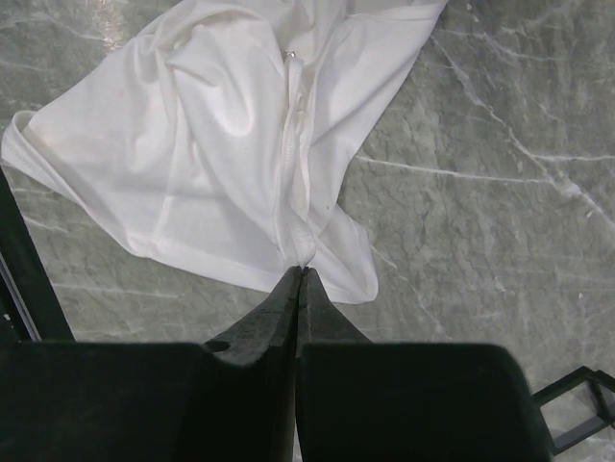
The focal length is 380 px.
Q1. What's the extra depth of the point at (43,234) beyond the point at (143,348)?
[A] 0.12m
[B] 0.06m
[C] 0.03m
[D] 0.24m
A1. D

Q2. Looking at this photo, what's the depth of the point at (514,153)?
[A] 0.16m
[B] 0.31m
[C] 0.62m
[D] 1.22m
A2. B

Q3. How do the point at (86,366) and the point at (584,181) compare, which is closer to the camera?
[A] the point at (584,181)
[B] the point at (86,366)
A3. B

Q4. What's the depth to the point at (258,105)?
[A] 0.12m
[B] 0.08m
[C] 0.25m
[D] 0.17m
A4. C

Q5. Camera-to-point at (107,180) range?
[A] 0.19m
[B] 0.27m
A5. B

